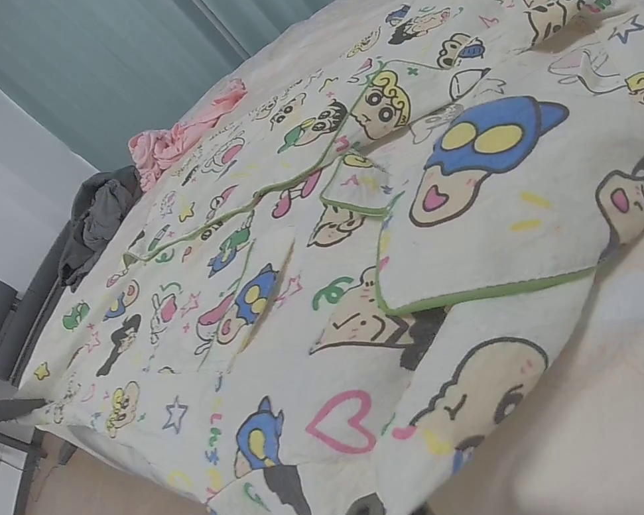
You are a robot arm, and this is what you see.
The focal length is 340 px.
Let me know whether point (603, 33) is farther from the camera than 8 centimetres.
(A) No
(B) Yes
(B) Yes
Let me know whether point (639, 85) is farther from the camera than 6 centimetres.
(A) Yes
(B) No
(A) Yes
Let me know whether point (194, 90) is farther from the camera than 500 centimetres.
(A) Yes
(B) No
(B) No
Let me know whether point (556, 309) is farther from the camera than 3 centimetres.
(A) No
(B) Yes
(B) Yes
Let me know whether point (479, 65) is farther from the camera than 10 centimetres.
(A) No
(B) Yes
(B) Yes
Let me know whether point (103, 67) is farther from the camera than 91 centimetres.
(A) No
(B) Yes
(B) Yes
